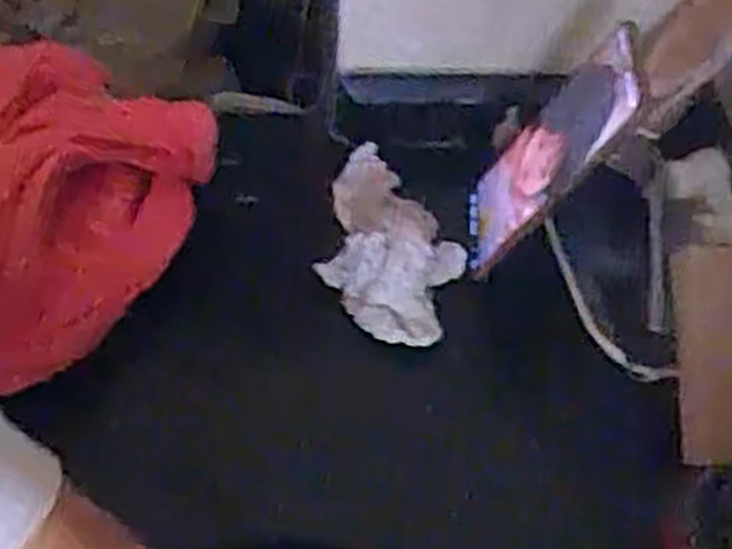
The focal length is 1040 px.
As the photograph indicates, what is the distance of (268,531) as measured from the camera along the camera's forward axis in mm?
524

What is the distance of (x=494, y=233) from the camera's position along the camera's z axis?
0.590m

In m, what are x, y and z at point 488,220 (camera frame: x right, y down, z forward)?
(0.070, -0.031, 0.591)

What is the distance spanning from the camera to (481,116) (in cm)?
63.1

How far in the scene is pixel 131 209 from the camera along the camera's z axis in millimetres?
575

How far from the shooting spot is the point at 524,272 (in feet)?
1.913

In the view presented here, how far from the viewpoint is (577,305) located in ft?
1.875

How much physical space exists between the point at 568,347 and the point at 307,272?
15.1 cm

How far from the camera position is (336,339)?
578 mm

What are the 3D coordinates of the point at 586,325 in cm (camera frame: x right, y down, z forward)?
(12.1, 2.8, 56.9)

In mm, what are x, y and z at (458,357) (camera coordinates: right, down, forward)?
(52, 46, 573)

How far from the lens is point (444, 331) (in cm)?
57.8

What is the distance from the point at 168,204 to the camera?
0.581 metres

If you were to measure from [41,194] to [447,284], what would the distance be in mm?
227
